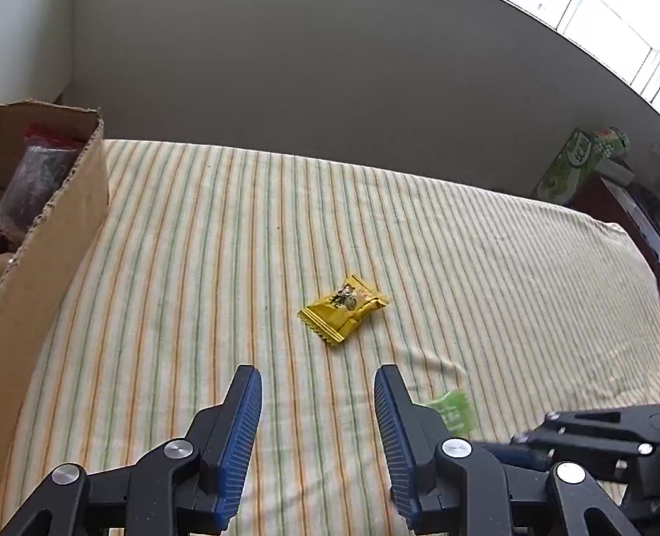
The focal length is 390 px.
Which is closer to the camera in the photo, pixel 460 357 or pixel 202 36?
pixel 460 357

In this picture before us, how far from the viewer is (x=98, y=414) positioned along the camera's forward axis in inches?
5.31

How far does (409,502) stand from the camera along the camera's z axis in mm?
67

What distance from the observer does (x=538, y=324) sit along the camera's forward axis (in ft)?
0.827

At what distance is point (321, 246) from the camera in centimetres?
23.8

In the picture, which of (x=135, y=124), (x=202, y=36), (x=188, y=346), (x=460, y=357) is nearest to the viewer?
(x=188, y=346)

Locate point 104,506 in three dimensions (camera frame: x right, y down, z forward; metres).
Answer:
(-0.046, 0.049, 0.059)

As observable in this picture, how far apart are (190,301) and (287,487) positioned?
0.101 m

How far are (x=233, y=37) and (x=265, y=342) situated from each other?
1.855 feet

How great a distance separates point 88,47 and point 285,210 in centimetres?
56.4

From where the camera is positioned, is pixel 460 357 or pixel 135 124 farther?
pixel 135 124

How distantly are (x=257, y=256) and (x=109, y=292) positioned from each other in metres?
0.086

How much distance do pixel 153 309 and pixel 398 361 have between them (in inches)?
5.09

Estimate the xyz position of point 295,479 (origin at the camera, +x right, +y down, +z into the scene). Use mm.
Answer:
(-14, 89, 144)

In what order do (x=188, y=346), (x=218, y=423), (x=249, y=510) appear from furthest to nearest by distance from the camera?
(x=188, y=346) → (x=249, y=510) → (x=218, y=423)

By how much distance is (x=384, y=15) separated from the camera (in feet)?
1.808

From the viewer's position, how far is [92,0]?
1.397 ft

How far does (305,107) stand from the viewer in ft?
2.198

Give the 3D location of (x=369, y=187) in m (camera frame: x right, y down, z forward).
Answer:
(0.030, -0.062, 0.291)

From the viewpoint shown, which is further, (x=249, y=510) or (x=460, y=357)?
(x=460, y=357)

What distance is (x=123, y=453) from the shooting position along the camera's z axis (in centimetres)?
12.8

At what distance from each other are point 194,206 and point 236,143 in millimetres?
525

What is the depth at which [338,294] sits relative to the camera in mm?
210
